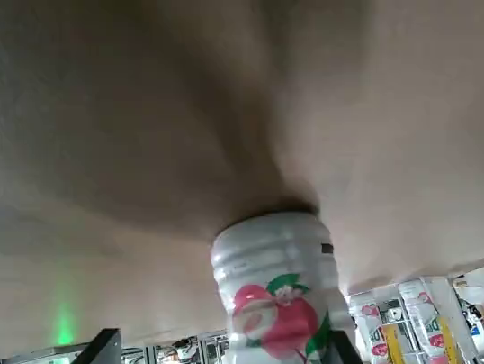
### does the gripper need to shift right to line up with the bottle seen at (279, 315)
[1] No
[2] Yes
[2]

